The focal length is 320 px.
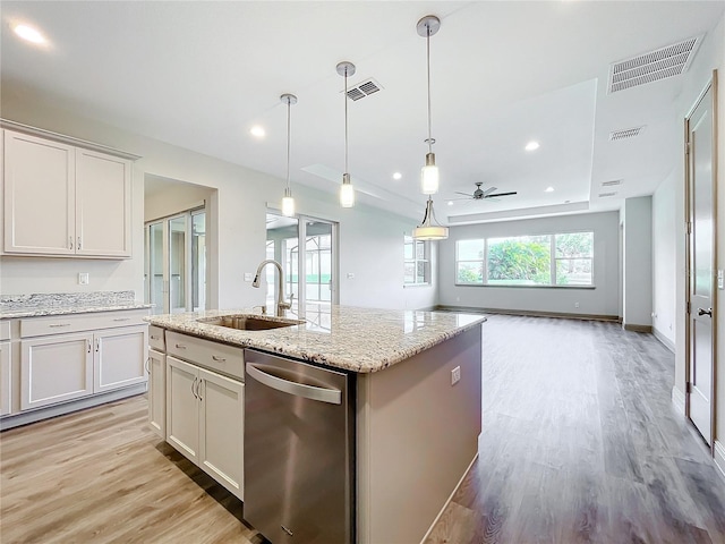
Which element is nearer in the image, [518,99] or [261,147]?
[518,99]

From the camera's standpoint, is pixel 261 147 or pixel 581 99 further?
pixel 261 147

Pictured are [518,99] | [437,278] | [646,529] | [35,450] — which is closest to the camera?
[646,529]

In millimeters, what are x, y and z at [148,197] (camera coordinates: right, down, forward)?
(-3653, -1269, 5535)

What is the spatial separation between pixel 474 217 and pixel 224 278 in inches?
269

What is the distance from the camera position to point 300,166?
448cm

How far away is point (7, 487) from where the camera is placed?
5.90ft

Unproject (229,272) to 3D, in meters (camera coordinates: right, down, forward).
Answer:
(-1.77, 0.01, 4.30)

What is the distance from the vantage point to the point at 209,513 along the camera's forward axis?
1.62 m

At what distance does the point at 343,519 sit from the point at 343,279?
5.10 m

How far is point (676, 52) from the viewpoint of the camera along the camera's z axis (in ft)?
7.05

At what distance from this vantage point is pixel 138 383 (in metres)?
3.12

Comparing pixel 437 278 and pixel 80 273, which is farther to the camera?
pixel 437 278

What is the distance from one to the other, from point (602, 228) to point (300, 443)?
29.4ft

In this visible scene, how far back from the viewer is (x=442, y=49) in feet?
7.08

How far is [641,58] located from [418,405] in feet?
8.96

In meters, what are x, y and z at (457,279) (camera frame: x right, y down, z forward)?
(2.85, 0.22, 9.77)

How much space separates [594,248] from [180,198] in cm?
884

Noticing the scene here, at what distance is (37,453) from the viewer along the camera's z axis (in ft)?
6.99

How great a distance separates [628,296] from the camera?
6.31m

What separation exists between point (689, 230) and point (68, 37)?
14.8ft

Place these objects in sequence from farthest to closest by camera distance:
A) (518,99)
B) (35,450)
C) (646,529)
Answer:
(518,99)
(35,450)
(646,529)

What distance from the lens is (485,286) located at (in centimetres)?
921
